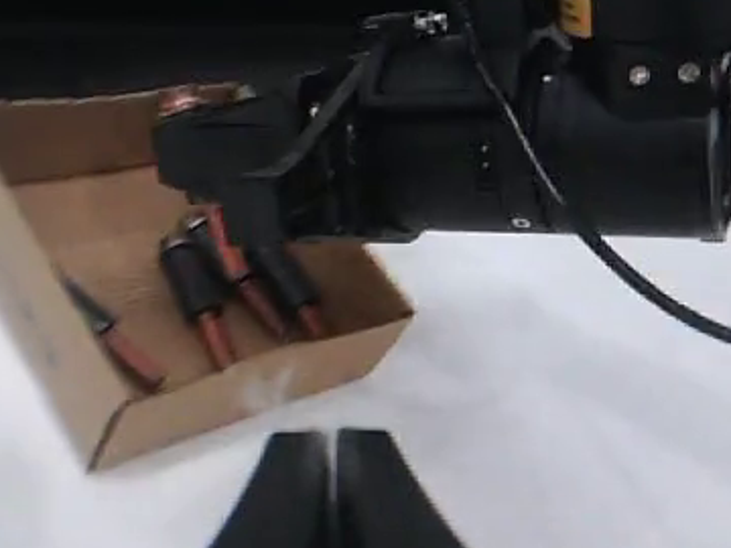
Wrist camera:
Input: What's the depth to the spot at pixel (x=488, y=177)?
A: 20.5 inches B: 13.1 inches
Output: B
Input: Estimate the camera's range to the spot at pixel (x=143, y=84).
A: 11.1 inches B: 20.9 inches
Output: B
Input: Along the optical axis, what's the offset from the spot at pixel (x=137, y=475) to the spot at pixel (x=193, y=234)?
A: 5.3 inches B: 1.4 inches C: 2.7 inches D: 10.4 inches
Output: C
